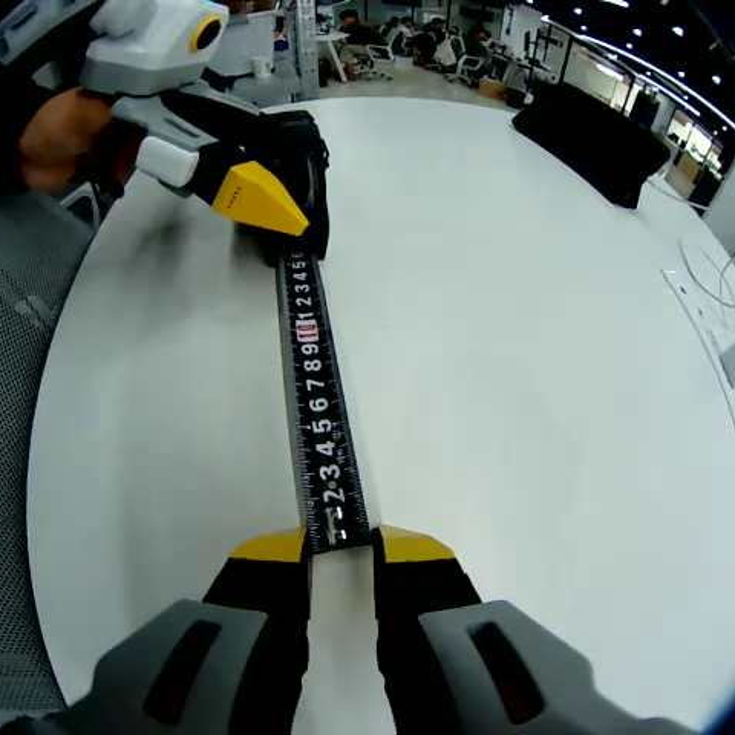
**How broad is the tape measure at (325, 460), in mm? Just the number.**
23

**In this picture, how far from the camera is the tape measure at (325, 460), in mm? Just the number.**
123

